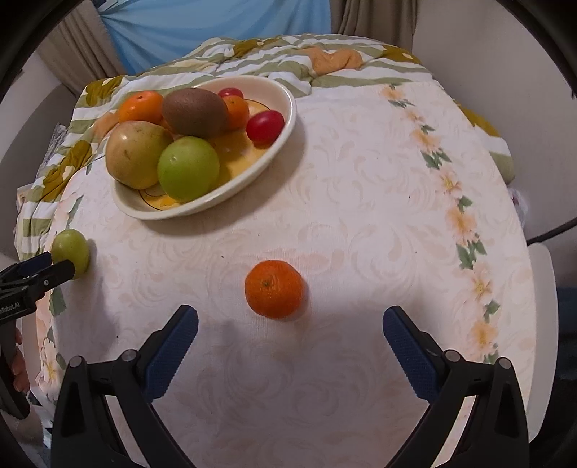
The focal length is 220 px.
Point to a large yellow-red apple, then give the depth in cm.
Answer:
[139, 155], 13.9 cm

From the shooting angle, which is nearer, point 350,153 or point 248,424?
point 248,424

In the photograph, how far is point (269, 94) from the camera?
196 mm

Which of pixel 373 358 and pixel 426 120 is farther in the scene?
pixel 426 120

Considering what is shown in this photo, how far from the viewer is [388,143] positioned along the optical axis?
186 millimetres

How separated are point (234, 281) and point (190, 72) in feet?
2.88

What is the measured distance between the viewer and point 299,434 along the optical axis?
11.1cm

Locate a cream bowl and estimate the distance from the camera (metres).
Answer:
[288, 117], 0.163 metres

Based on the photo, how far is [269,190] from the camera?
0.18 meters

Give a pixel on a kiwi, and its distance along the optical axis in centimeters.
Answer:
(195, 112), 13.6 centimeters

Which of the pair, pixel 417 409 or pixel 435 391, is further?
pixel 417 409

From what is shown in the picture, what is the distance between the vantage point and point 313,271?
151 mm

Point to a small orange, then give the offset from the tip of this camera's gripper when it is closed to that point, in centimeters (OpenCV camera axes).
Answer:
(274, 289), offset (-0.9, -1.3, -0.8)

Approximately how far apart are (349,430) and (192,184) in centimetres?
21.0

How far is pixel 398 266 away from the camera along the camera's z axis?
0.14 metres

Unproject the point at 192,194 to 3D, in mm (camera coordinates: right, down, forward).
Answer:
(-74, -40, 156)

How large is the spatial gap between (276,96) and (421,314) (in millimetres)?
236

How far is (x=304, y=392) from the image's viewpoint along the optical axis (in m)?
0.12

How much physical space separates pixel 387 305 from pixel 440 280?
0.160 ft

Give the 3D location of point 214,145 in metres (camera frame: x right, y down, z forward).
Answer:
(-0.075, -0.100, 0.197)

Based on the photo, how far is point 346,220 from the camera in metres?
0.16

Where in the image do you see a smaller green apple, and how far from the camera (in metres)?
(188,169), 0.143 metres
